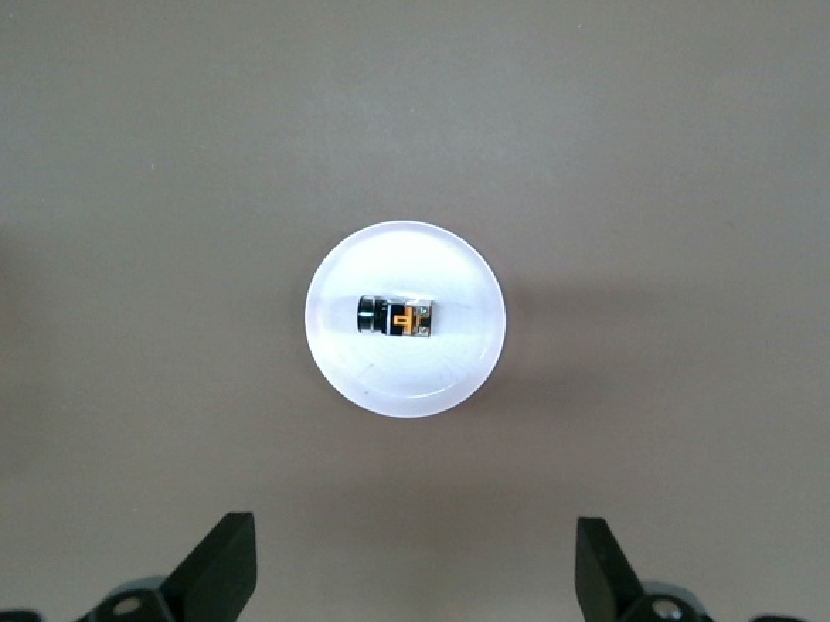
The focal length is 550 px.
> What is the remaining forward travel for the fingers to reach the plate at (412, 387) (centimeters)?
Approx. 37 centimeters.
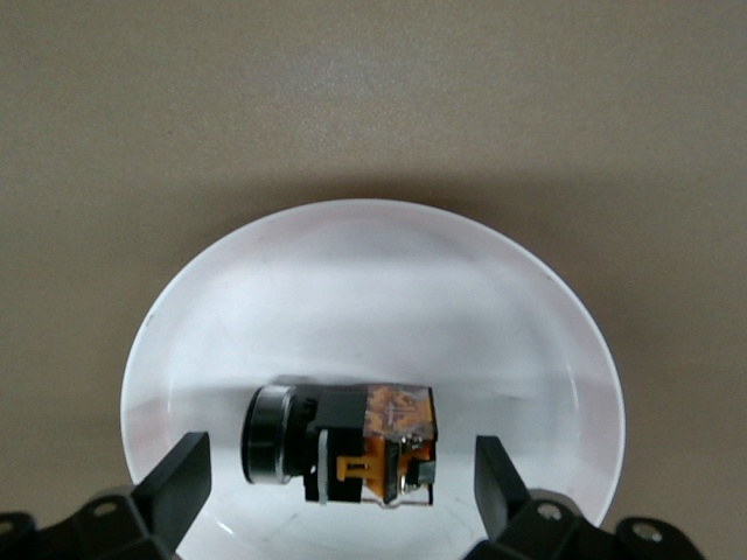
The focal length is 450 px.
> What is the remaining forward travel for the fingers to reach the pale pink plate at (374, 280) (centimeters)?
Approx. 1 centimeter.
